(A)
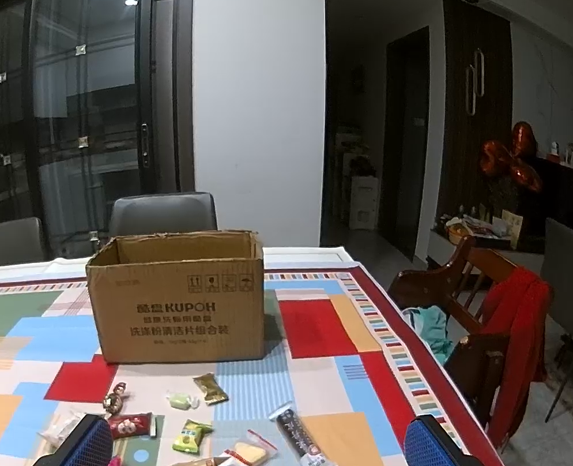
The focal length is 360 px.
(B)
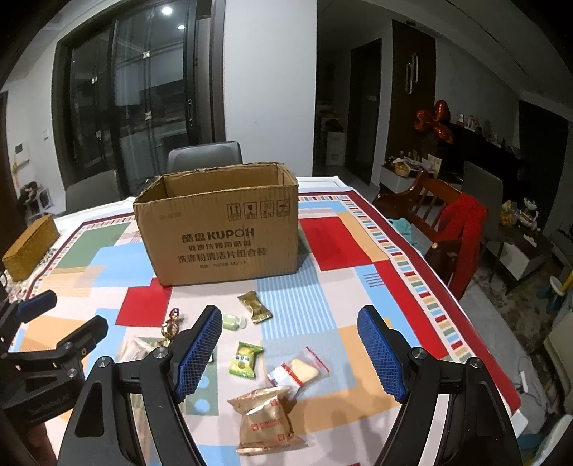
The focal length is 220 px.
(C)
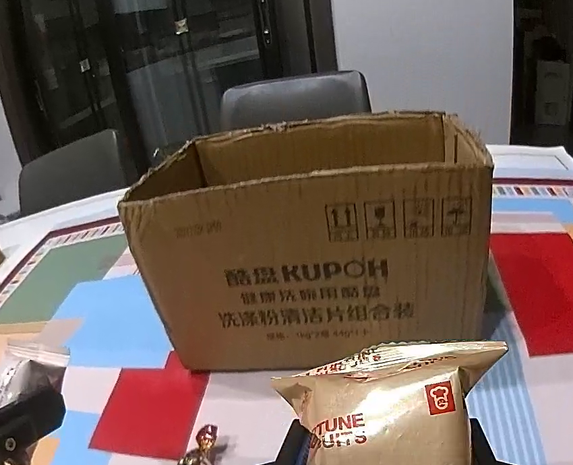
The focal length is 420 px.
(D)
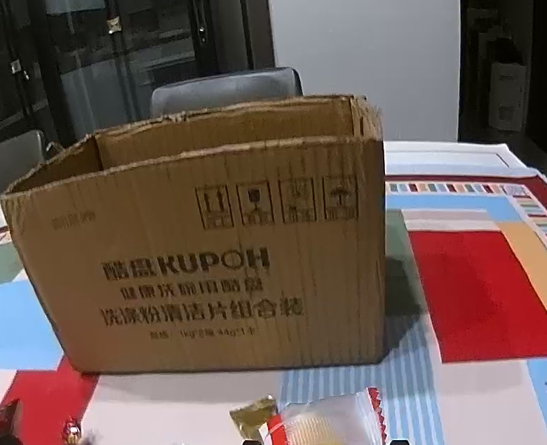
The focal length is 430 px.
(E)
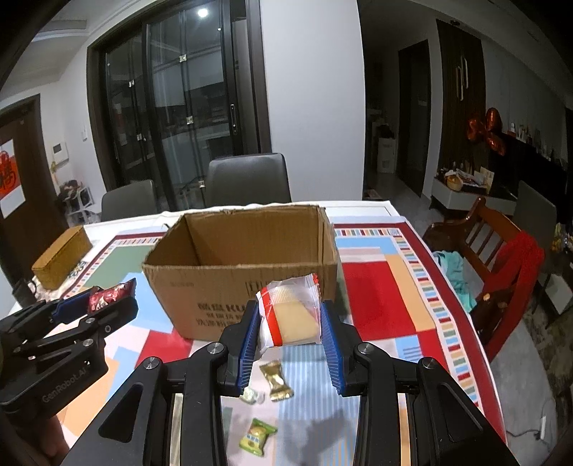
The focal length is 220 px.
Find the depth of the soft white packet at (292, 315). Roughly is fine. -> about 11 centimeters
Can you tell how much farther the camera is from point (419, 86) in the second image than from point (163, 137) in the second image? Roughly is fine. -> about 44 centimeters
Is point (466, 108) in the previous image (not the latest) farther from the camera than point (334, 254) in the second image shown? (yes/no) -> yes
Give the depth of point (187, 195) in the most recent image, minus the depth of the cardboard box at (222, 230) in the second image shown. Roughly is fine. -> 136 centimeters
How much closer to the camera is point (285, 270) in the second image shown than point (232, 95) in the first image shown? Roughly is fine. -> 116 centimeters
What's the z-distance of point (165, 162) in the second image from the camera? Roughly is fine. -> about 138 centimeters
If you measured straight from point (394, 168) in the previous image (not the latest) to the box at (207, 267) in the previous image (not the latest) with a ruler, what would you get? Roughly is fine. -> about 41 centimeters
